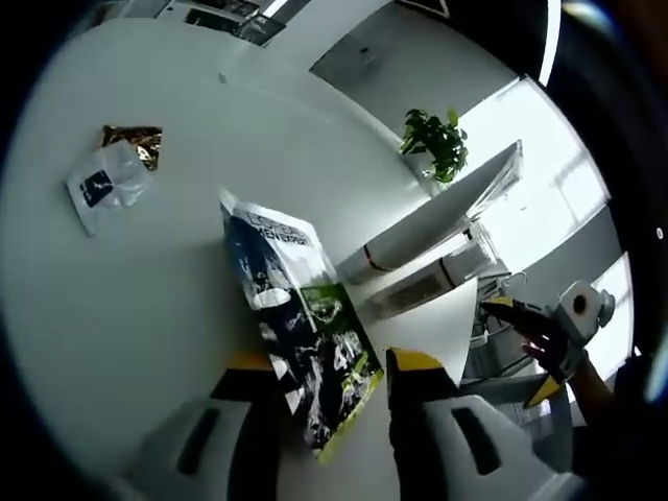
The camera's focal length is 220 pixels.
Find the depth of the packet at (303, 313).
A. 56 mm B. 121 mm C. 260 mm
B.

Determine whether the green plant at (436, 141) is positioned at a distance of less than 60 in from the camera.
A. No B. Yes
B.

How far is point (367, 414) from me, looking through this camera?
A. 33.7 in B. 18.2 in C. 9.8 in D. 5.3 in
D.

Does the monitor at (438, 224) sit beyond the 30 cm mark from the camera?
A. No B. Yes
A.

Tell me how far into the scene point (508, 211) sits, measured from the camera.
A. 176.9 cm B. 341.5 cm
A.

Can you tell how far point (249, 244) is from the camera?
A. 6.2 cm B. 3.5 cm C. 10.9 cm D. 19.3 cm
C.

